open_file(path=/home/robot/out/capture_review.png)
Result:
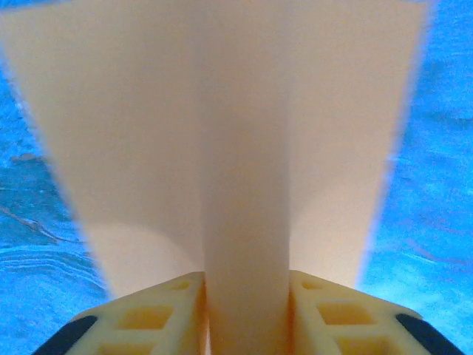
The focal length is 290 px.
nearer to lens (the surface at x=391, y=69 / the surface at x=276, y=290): the surface at x=276, y=290
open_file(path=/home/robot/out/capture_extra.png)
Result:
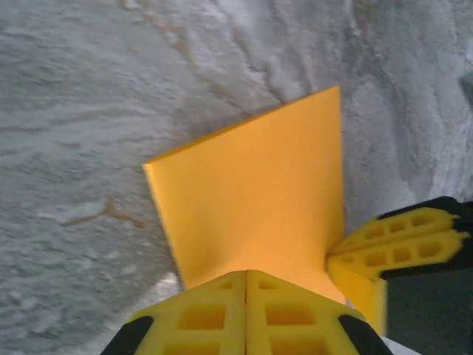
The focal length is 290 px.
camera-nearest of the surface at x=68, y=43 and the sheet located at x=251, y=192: the surface at x=68, y=43
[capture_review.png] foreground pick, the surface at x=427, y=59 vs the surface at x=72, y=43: the surface at x=72, y=43
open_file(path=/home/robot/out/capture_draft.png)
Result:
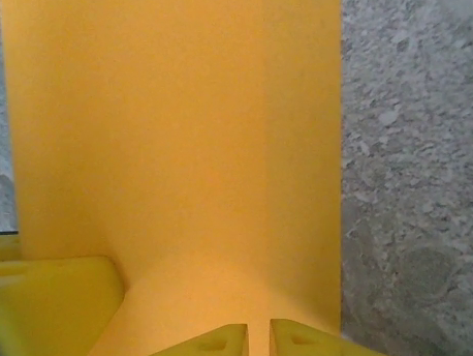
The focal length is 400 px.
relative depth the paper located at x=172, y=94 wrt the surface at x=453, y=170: 3 centimetres
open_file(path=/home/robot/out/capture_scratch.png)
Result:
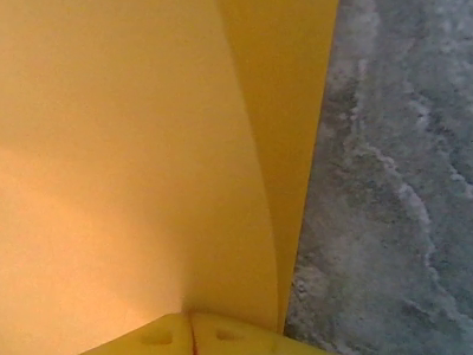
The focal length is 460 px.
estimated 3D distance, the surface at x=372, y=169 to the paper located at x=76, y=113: 5 centimetres
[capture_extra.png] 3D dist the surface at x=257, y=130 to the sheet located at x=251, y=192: 2 centimetres
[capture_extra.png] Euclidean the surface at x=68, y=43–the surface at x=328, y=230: 14 centimetres
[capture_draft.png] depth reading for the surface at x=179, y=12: 10 centimetres
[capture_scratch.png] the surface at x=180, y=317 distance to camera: 9 centimetres
